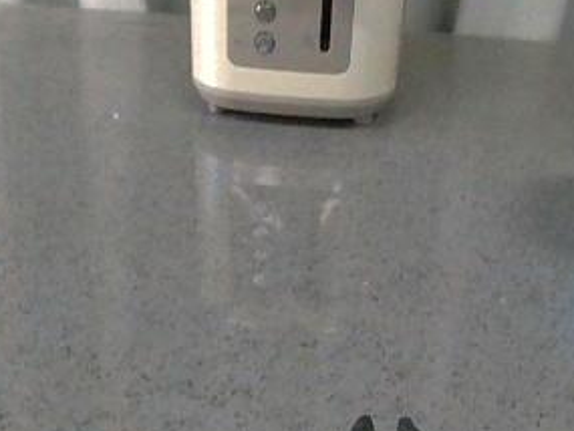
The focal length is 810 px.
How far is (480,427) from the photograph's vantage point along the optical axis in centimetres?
31.4

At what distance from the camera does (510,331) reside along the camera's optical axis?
1.222ft

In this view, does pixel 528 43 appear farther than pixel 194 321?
Yes

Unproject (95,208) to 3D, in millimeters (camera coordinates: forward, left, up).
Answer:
(471, 111, 4)

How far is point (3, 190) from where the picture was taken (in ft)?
1.599

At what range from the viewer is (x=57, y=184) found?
0.498 metres

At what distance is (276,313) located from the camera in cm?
38.1

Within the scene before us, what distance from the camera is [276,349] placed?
0.355 m

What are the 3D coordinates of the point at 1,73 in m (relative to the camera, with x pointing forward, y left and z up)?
(0.682, 0.238, 0.117)

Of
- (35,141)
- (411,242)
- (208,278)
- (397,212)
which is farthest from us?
(35,141)

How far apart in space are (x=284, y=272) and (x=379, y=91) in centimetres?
20.7

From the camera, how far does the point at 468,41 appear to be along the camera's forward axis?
0.807 metres

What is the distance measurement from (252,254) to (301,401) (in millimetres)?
120

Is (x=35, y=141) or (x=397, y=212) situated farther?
(x=35, y=141)

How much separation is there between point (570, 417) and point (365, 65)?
1.002 ft

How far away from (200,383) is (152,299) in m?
0.070

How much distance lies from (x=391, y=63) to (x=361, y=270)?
0.678ft

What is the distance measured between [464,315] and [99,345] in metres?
0.171

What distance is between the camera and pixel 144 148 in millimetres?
551

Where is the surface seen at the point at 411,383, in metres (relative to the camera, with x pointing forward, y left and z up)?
(0.337, -0.053, -0.072)

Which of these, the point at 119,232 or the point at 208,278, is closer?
the point at 208,278

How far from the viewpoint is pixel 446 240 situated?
1.469 feet

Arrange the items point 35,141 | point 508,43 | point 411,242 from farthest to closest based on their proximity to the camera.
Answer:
point 508,43, point 35,141, point 411,242
